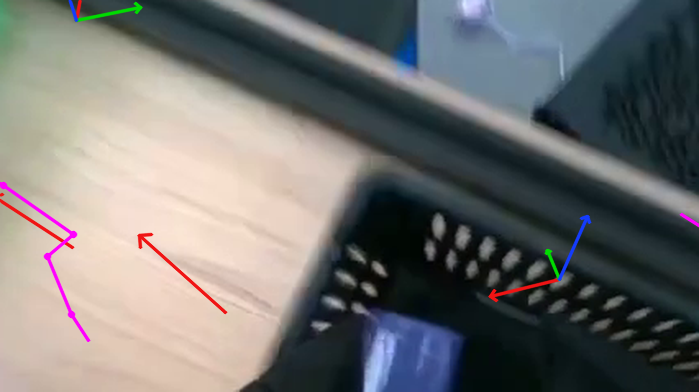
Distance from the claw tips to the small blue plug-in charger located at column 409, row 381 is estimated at 32 millimetres.
